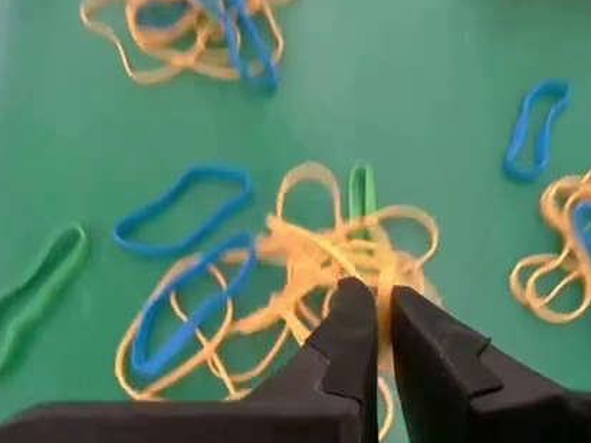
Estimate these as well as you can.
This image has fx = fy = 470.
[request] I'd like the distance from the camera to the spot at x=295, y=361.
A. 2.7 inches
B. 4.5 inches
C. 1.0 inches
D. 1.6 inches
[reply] A
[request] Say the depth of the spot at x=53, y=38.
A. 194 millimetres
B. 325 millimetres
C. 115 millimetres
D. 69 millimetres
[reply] B
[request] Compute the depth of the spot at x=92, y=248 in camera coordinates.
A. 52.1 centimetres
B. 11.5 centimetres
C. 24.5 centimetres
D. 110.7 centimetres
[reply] C
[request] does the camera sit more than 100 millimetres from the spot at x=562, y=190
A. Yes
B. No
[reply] A
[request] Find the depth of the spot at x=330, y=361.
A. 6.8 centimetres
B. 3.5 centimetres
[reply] A
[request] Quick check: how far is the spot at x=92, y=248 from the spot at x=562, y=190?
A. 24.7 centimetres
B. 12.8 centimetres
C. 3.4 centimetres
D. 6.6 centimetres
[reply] A
